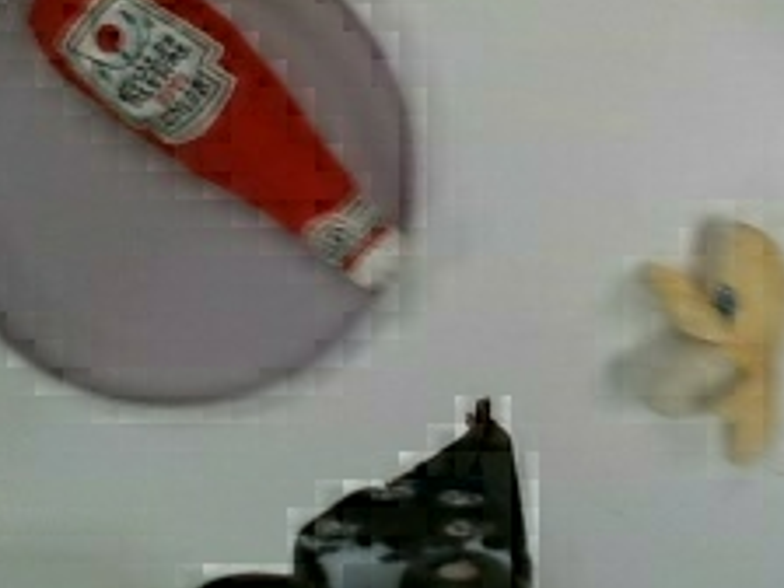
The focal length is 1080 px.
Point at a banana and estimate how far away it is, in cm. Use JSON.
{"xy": [715, 327], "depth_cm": 58.7}
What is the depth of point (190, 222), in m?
0.578
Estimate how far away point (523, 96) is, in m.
0.589
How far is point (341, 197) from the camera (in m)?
0.560
